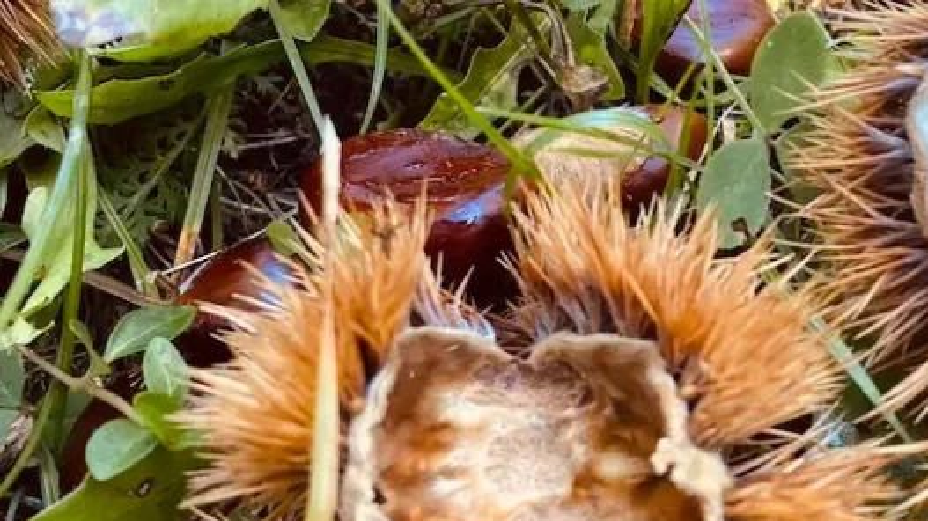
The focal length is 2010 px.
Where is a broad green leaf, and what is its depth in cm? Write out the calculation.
Pixel: (208, 76)
Endpoints: (46, 108), (416, 62)
Span in the image = √((416 - 46)² + (108 - 62)²) = 373 px
Real span ≈ 5.3 cm
Depth = focal length × real span / span in the image = 2010 × 5.3 / 373 = 28.6 cm
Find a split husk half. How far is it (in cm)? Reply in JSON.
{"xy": [560, 476], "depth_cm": 24.6}
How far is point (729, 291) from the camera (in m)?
0.227
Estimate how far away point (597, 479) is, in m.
0.245
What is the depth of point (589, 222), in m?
0.233
